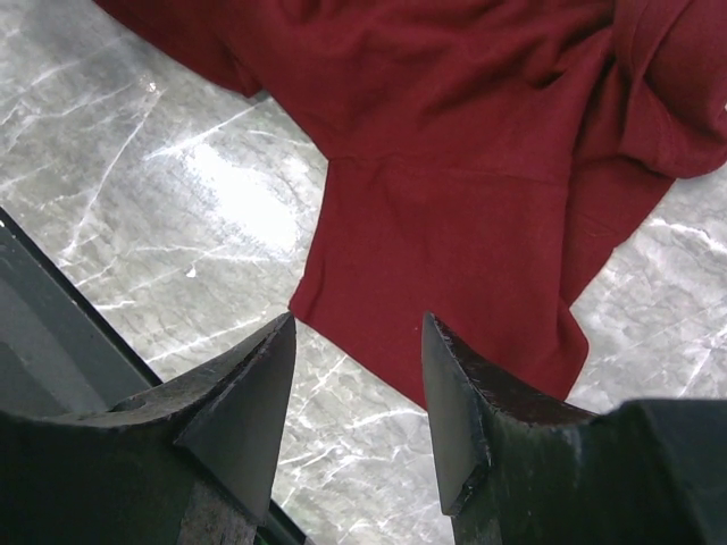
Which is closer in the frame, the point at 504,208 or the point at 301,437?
the point at 504,208

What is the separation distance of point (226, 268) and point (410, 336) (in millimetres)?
130

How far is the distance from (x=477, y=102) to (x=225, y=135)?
16.1 centimetres

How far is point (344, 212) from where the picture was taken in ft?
0.93

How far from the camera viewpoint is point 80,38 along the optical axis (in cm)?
29.7

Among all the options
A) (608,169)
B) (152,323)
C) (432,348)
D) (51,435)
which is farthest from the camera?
(152,323)

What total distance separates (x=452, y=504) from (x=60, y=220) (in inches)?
13.19

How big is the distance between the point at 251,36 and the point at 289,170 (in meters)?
0.09

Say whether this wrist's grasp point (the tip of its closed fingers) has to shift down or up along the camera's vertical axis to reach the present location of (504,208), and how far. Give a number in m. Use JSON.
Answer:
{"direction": "up", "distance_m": 0.056}

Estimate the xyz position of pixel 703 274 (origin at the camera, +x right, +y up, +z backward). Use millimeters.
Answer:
(194, -2, -259)

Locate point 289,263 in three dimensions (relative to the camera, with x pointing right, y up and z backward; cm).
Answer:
(-5.4, 0.4, -29.3)

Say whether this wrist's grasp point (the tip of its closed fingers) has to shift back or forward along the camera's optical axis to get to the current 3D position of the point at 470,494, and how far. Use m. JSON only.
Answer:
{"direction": "back", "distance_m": 0.071}

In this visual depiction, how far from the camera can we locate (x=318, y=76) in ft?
0.91

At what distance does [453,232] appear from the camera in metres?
0.28

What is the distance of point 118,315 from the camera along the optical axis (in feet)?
1.03

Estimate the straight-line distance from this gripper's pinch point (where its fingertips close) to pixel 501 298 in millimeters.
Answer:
151

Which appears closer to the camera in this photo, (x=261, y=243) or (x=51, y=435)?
(x=51, y=435)

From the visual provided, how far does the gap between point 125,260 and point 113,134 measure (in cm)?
8.6

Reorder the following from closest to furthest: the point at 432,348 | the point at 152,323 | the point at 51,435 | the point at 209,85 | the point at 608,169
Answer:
the point at 51,435
the point at 432,348
the point at 608,169
the point at 209,85
the point at 152,323

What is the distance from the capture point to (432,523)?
29.7 centimetres

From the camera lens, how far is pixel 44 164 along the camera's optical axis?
31.0 centimetres

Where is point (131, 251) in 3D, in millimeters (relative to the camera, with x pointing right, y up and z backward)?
(-167, 13, -308)

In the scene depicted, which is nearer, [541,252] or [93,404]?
[541,252]

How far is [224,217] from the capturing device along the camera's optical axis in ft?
0.97

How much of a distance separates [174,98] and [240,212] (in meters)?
0.09

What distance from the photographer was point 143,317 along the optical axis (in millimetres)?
311

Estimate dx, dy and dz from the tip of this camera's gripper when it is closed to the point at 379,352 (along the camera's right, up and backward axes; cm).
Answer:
(1.0, -3.5, -14.0)
